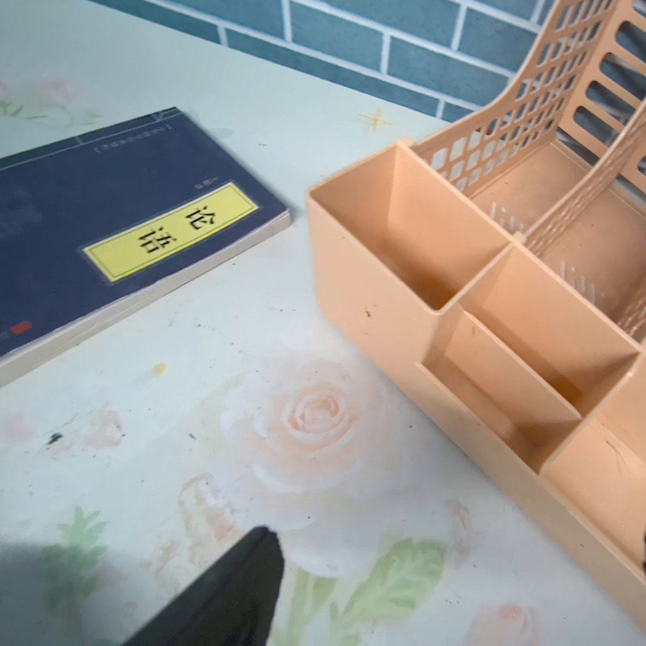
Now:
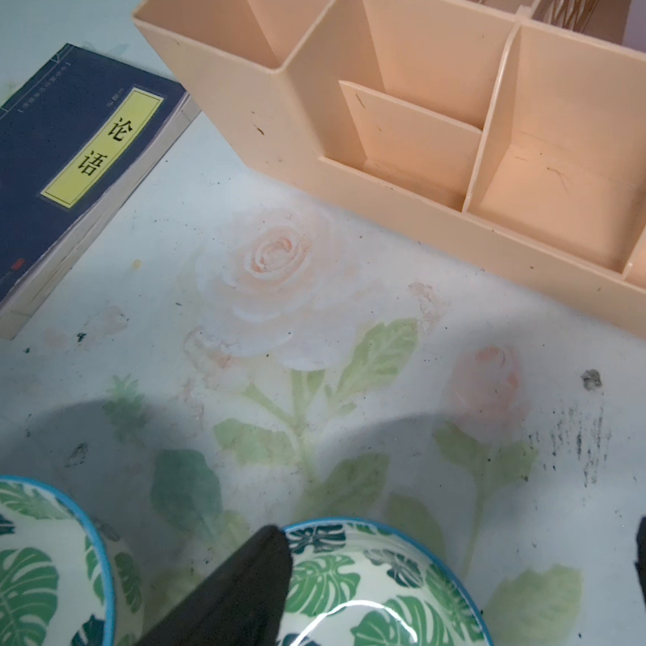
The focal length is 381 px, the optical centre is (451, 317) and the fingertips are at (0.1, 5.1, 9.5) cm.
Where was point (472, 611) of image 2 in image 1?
out of view
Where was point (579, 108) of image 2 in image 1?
out of view
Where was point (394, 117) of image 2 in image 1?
[497, 356]
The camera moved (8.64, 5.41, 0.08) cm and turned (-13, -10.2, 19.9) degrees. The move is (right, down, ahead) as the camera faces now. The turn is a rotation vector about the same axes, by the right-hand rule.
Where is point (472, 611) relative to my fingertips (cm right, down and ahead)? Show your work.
Match in image 1: out of view, so can't triangulate
Depth ≈ 12.0 cm
Right of the camera ≈ 0.7 cm
Down from the camera ≈ 8.6 cm
Offset = (right, down, depth) - fingertips = (0.7, 8.6, 12.0) - (0.1, 5.1, 9.5) = (0.6, 3.5, 2.5) cm
Would the fingertips close on that exact spot? no
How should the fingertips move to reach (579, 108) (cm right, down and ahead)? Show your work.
Match in image 1: out of view, so can't triangulate
Depth ≈ 17.8 cm
Right of the camera ≈ 6.0 cm
Down from the camera ≈ -9.2 cm
Offset = (right, down, depth) - fingertips = (6.0, -9.2, 17.8) - (0.1, 5.1, 9.5) = (5.9, -14.3, 8.3) cm
Would the fingertips close on that exact spot? no
